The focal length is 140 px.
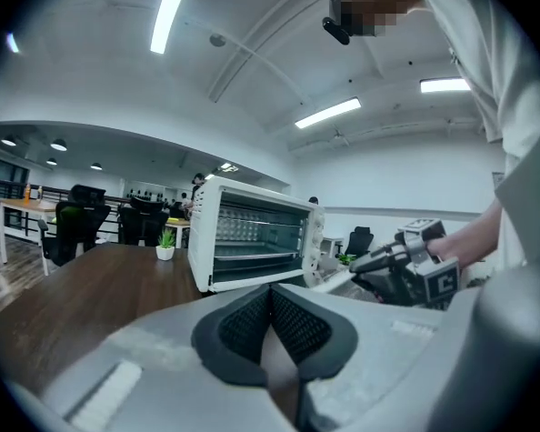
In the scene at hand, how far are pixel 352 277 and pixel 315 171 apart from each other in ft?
12.032

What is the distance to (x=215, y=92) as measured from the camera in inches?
82.56

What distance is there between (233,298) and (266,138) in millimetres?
3781

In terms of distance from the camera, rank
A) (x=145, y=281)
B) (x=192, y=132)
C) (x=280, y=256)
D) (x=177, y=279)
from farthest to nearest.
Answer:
(x=192, y=132)
(x=280, y=256)
(x=177, y=279)
(x=145, y=281)

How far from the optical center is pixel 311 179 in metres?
3.571

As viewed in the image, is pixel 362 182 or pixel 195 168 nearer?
pixel 362 182

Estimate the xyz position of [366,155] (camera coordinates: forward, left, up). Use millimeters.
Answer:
(2542, -2151, 1334)

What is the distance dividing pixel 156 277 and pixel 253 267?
0.272 m

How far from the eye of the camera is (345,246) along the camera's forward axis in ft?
9.468

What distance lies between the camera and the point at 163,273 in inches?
12.68

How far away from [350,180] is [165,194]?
5196 millimetres

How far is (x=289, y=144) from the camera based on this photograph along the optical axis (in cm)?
369.9

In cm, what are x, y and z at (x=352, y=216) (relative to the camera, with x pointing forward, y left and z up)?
(284.7, -185.1, -0.6)

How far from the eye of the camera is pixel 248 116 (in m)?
2.858

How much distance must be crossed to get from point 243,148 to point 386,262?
3.247 meters

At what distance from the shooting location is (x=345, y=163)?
2.922m

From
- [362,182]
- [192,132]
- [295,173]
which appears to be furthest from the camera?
[295,173]

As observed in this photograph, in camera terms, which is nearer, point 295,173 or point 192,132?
point 192,132

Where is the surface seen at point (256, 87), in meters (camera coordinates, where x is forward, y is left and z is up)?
(2.025, 0.230, 2.445)

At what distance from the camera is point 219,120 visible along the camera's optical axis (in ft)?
8.036

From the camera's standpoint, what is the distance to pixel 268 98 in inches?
89.82

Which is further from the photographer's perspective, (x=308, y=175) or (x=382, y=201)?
(x=308, y=175)

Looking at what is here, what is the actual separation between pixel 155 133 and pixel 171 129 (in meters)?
0.304
